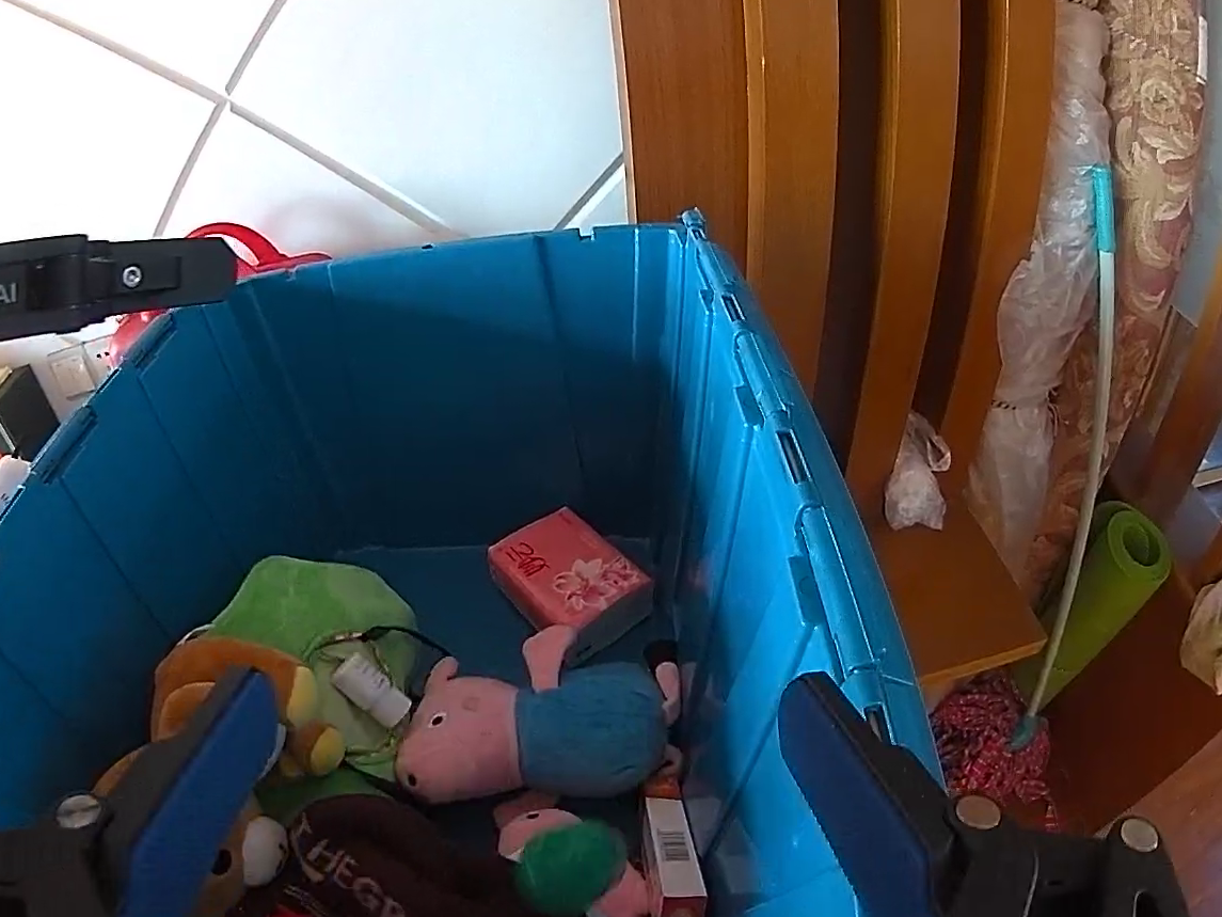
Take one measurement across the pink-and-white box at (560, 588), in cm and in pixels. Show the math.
Real size ≈ 9.3 cm
Opposite edges: (528, 618), (609, 543)
Apparent size = √((609 − 528)² + (618 − 543)²) = 110 px
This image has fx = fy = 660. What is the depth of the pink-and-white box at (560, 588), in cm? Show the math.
Distance = focal length × real size / apparent size = 660 × 9.3 / 110 = 55.8 cm
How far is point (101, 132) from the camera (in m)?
0.60
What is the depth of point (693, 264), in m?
0.40
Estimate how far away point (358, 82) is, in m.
0.61
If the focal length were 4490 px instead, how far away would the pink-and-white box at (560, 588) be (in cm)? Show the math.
Distance = focal length × real size / apparent size = 4490 × 9.3 / 110 = 379.6 cm
